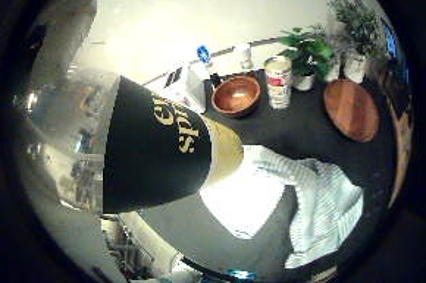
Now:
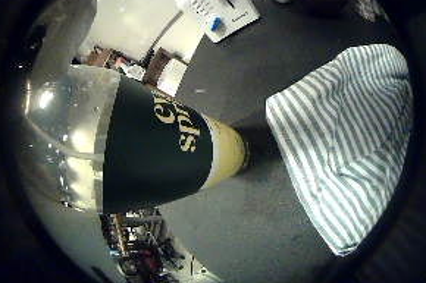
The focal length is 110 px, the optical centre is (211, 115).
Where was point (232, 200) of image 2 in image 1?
[183, 205]
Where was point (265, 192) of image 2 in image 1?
[194, 200]
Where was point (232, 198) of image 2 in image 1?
[183, 204]
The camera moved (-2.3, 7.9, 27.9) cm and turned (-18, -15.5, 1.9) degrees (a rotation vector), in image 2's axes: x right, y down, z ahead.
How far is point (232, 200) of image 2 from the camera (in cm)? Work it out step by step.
Match in image 1: (183, 205)
Lens distortion: too large to triangulate
Estimated depth ≈ 14.2 cm
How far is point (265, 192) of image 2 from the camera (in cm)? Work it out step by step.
Match in image 1: (194, 200)
Lens distortion: too large to triangulate
Estimated depth ≈ 11.8 cm
